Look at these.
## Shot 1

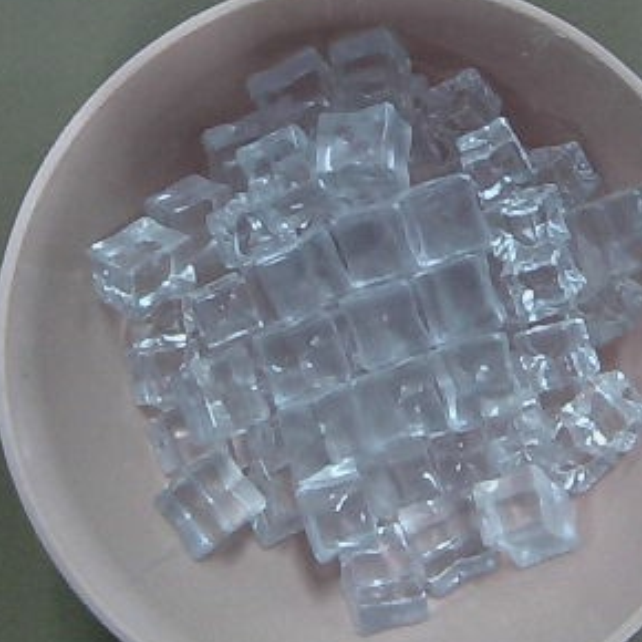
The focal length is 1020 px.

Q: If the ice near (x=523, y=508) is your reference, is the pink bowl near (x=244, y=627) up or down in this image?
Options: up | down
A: down
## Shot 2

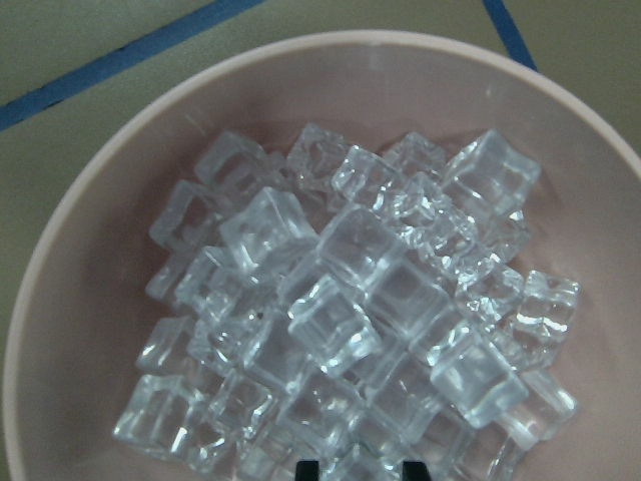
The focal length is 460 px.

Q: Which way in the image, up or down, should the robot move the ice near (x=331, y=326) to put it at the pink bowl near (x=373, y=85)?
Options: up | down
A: up
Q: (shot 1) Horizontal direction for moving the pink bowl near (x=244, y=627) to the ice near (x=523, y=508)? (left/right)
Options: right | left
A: right
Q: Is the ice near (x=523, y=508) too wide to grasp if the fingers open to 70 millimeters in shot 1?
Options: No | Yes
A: No
